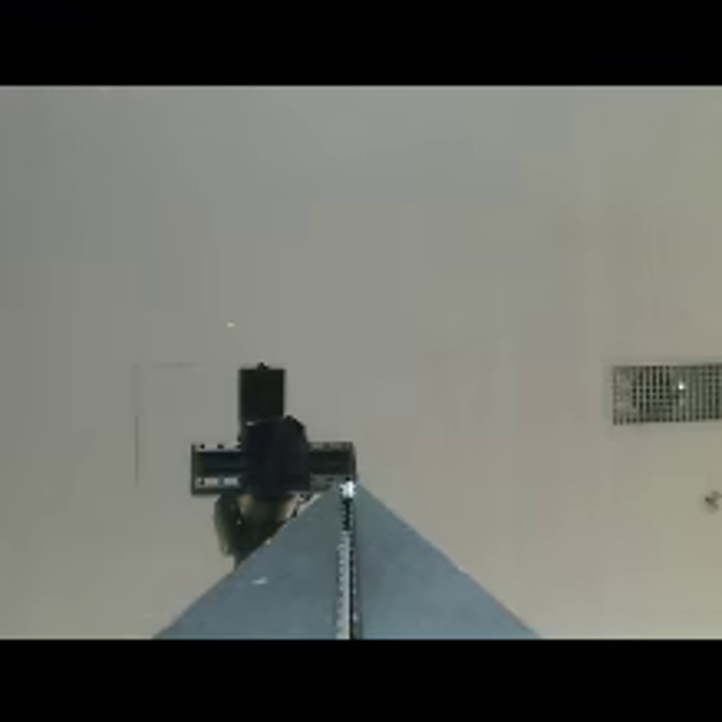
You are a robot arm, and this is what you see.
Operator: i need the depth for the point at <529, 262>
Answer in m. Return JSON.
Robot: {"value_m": 0.398}
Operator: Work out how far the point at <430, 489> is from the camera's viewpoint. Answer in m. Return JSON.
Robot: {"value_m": 0.402}
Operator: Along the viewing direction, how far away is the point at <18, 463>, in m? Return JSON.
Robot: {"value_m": 0.376}
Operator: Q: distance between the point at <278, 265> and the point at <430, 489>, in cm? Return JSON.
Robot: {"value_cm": 13.6}
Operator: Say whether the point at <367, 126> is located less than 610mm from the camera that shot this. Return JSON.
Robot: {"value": true}
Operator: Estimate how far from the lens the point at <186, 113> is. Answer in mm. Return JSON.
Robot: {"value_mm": 382}
